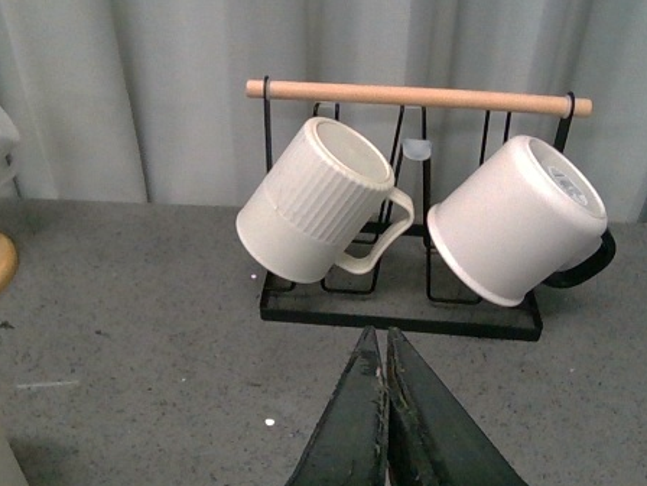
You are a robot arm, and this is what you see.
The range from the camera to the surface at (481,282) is 39.2 cm.
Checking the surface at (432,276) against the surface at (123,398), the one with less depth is the surface at (123,398).
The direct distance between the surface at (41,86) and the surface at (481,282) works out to 42.9 cm.
